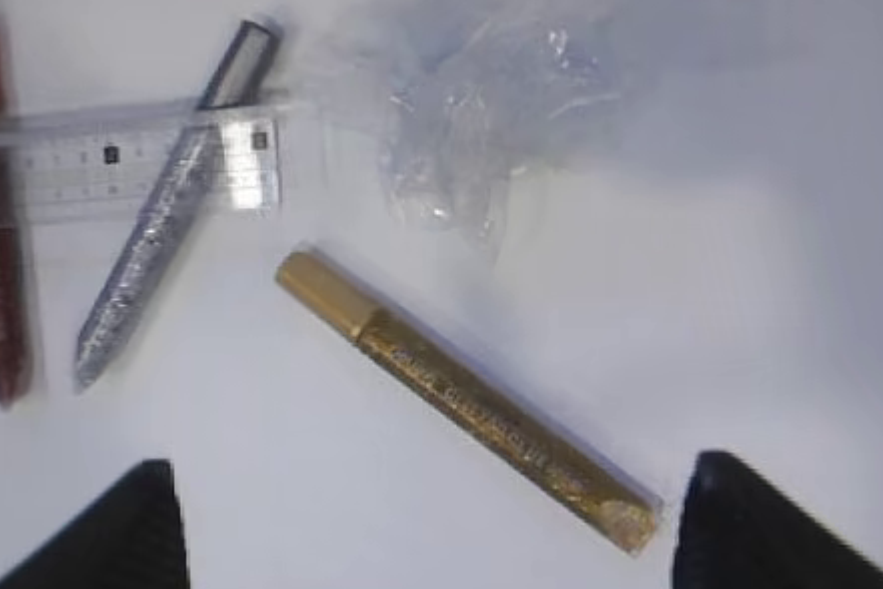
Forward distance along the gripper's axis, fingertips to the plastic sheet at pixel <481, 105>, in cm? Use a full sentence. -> To be level with the plastic sheet at pixel <481, 105>, the gripper must still advance 17.4 centimetres.
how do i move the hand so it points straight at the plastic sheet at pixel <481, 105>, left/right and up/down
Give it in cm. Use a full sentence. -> The planar move that aligns the end effector with the plastic sheet at pixel <481, 105> is 1.9 centimetres right and 0.2 centimetres up.
